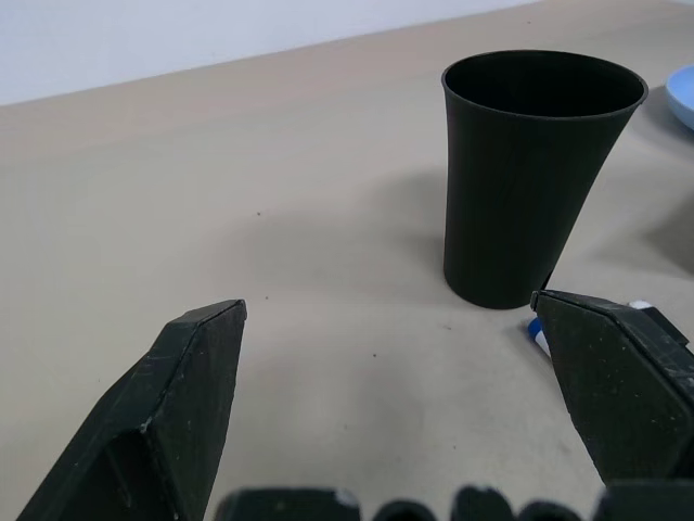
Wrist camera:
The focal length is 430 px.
Prompt: So how far away from us is the spot at pixel (x=615, y=376) in this picture (inches)? Round it. Number only.
Response: 3

Prompt: What is the distance between the camera and the spot at pixel (x=474, y=433) (inches)? Round it. Number only.
Response: 7

Prompt: Of the spot at pixel (x=511, y=357) and the spot at pixel (x=622, y=375), which sits deeper in the scene?
Response: spot at pixel (x=511, y=357)

Prompt: Is the camera closer to the spot at pixel (x=639, y=399) than to the spot at pixel (x=475, y=447)? Return a boolean.
Response: True

Prompt: What's the distance to the spot at pixel (x=622, y=392) from the camera position (inches)? Round it. Number only.
Response: 3

Prompt: Now find how far the spot at pixel (x=615, y=376) is from the spot at pixel (x=475, y=447). Use inches. Round it. Number only.
Response: 5

